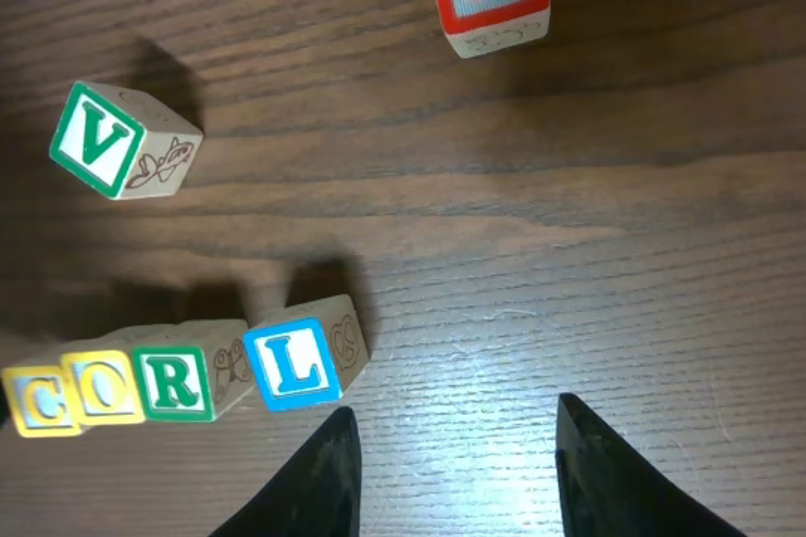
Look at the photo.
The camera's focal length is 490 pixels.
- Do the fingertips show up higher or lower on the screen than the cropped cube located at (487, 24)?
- lower
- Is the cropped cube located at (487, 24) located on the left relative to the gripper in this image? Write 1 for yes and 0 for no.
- 0
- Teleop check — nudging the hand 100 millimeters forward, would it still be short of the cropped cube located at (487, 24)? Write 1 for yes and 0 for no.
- 0
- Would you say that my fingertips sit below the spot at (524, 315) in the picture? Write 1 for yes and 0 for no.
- 1
